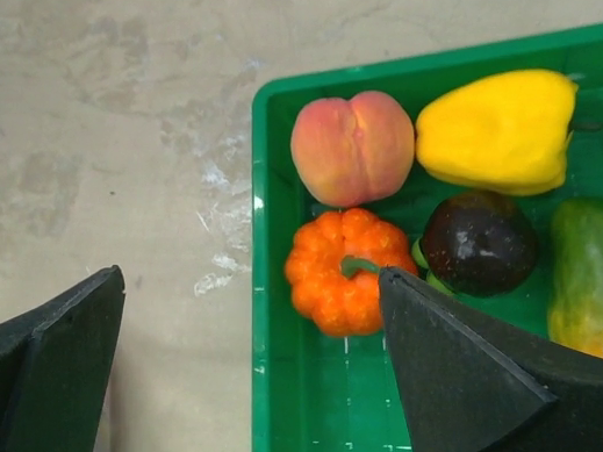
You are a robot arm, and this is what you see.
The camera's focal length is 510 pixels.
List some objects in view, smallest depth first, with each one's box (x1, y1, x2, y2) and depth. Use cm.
1. yellow bell pepper: [416, 69, 577, 196], 28.4 cm
2. peach: [290, 91, 415, 208], 30.5 cm
3. orange pumpkin: [285, 208, 418, 337], 30.9 cm

